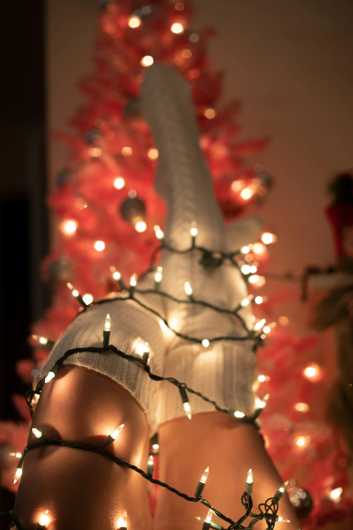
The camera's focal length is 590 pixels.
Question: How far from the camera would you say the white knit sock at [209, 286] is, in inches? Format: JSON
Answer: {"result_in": 34.0}

